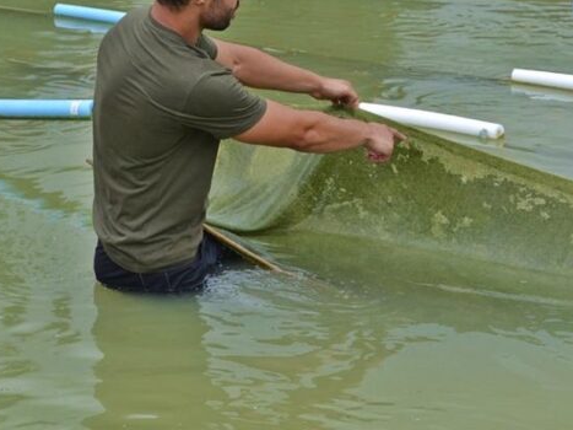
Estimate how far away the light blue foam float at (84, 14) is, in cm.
829.7
